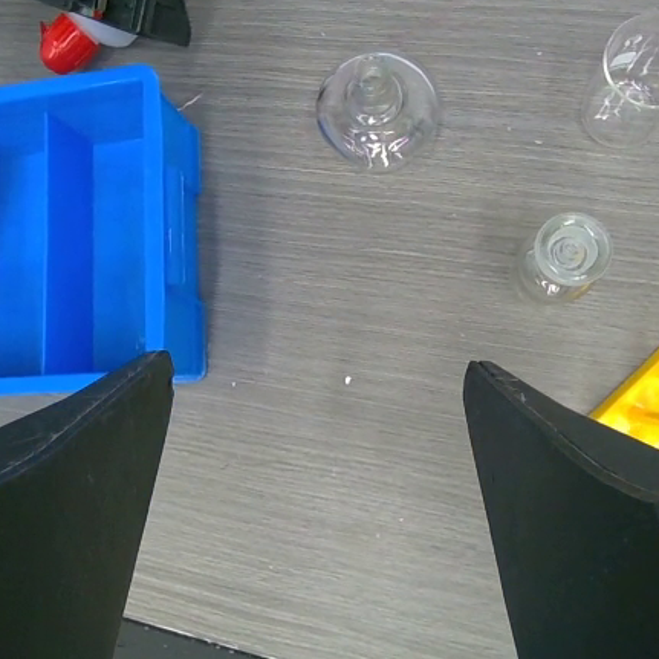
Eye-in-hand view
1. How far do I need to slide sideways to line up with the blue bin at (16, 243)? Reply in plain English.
It's 9.3 inches left.
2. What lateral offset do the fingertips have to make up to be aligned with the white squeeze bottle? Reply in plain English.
My estimate is 7.3 inches left.
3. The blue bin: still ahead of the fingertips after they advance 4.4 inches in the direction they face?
Yes
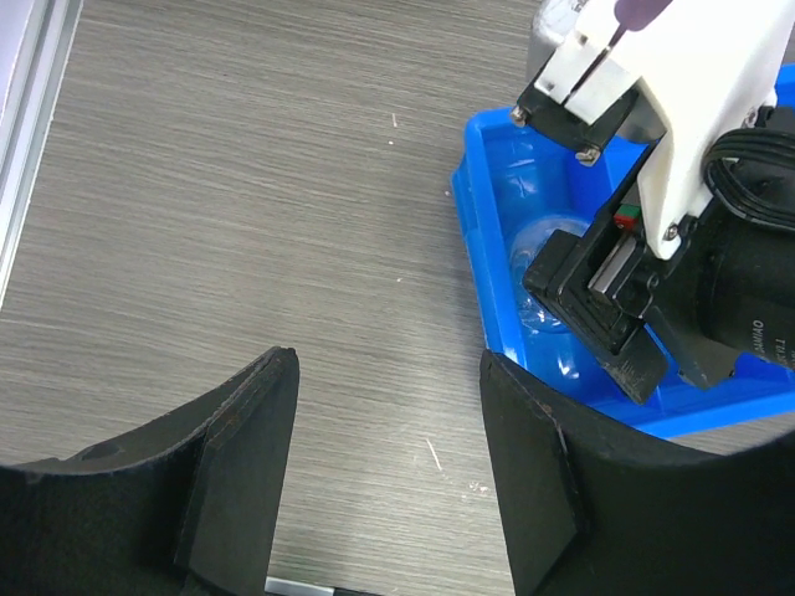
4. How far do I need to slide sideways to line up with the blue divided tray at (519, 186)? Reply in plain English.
It's 3.7 inches right.
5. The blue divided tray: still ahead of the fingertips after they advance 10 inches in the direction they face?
No
